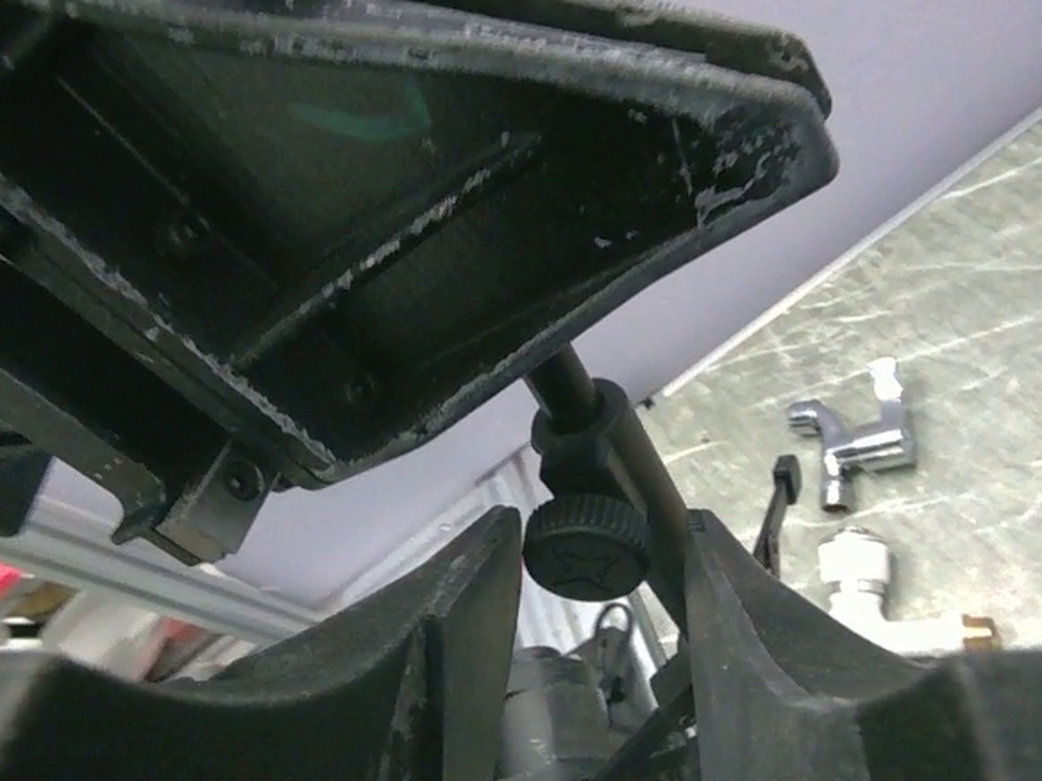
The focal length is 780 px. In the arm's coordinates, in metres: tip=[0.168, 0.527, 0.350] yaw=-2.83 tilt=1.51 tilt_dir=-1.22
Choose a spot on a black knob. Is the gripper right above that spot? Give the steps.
Black knob: at (585, 528)
Spot straight below the gripper: (599, 522)
Error right in the picture ≈ 0.007 m
Error up in the picture ≈ -0.010 m
Picture right, in the arm's axes = (cos(yaw), sin(yaw)) = (cos(-2.83), sin(-2.83)) = (-0.952, -0.307)
Picture up, in the arm's axes = (-sin(yaw), cos(yaw)) = (0.307, -0.952)
Move = error right × picture right + error up × picture up = 0.007 × (-0.952, -0.307) + (-0.010) × (0.307, -0.952) = (-0.010, 0.007) m
New position = tip + move = (0.168, 0.527) + (-0.010, 0.007) = (0.158, 0.534) m
Distance to move = √((-0.010)² + 0.007²) = 0.012 m
Lined up (within 0.02 m)? 0.012 < 0.02, so yes
